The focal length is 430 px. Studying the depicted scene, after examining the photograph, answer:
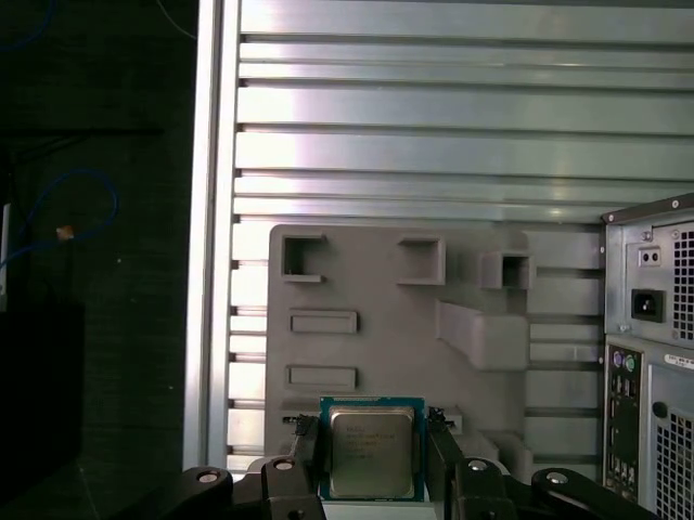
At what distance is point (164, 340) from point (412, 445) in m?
1.20

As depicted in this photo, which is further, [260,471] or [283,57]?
[283,57]

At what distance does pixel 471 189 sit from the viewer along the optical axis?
0.37 m

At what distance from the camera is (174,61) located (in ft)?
4.03

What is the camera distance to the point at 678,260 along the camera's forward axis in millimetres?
297

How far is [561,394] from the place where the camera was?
0.36m

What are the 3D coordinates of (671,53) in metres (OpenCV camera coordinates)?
(0.282, -0.184, 0.369)

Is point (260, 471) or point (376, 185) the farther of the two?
point (376, 185)

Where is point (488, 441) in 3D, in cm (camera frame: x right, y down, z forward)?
(11.2, 14.0, 33.8)

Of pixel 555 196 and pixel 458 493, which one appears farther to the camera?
pixel 555 196

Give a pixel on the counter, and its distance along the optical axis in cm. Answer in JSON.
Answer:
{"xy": [433, 109], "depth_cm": 37.1}

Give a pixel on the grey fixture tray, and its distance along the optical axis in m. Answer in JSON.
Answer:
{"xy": [378, 282], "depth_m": 0.361}

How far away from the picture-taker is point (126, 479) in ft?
3.92

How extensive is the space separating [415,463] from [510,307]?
24.1 centimetres

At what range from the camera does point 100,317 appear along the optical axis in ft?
3.98

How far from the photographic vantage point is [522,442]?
0.34 m

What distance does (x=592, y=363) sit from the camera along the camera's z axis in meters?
0.36

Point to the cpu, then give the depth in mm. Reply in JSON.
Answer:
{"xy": [371, 451], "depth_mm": 149}

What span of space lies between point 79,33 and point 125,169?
0.43 metres

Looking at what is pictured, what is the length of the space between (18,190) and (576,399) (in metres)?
1.47
